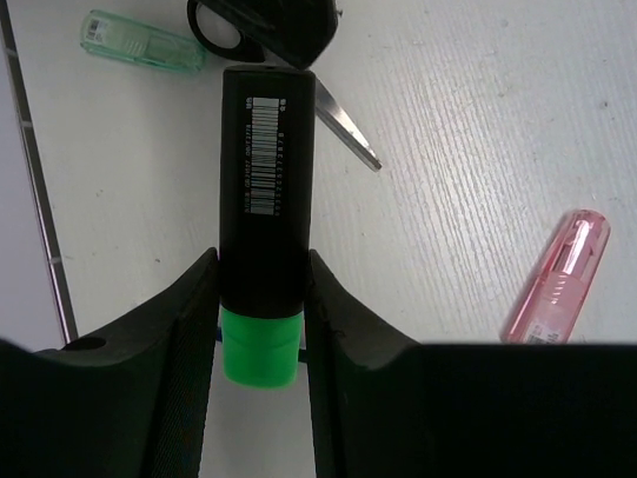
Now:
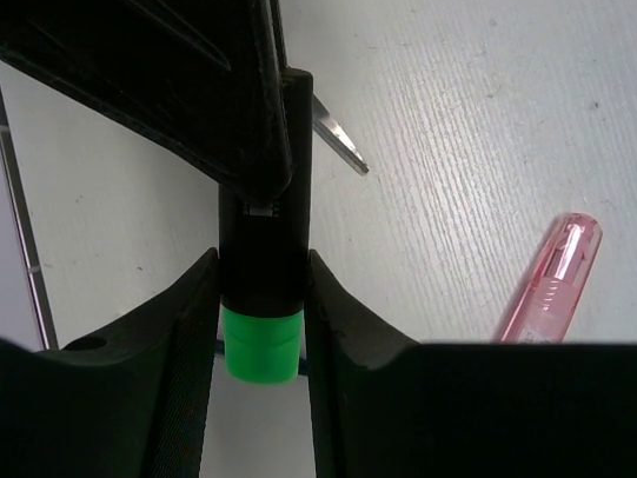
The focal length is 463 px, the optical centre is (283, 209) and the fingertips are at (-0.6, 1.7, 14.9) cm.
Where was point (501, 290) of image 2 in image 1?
[510, 284]
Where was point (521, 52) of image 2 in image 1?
[531, 52]
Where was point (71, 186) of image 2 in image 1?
[91, 180]
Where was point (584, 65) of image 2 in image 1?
[594, 65]
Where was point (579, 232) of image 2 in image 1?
[588, 228]
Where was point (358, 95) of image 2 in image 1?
[371, 94]
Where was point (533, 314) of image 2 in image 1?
[542, 308]
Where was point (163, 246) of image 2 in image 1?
[180, 239]
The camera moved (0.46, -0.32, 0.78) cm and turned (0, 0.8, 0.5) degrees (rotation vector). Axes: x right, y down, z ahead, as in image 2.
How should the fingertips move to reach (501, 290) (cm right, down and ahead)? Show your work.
In image 1: (510, 284)
Lens distortion: small
Corrected for the turn = (510, 284) rotated by (0, -0.8, -0.5) degrees = (503, 282)
Shift in y = 282 − 290 = -8 px, too small to triangulate
Depth ≈ 24.9 cm
Right of the camera = (x − centre x) × depth / focal length = (501 − 283) × 24.9 / 463 = 11.7 cm
Down from the camera = (y − centre y) × depth / focal length = (290 − 209) × 24.9 / 463 = 4.4 cm
Offset = (right, down, depth) − fingertips = (11.7, 4.4, 24.9) − (-0.6, 1.7, 14.9) = (12.3, 2.7, 10.0) cm
Would closing now pinch that exact spot? no
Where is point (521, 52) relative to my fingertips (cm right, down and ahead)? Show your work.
In image 1: (531, 52)
Lens distortion: small
Corrected for the turn = (531, 52) rotated by (0, -0.8, -0.5) degrees = (521, 51)
Shift in y = 51 − 52 = -1 px, too small to triangulate
Depth ≈ 25.0 cm
Right of the camera ≈ 13.0 cm
Down from the camera ≈ -8.6 cm
Offset = (right, down, depth) − fingertips = (13.0, -8.6, 25.0) − (-0.6, 1.7, 14.9) = (13.6, -10.3, 10.1) cm
Would closing now pinch that exact spot? no
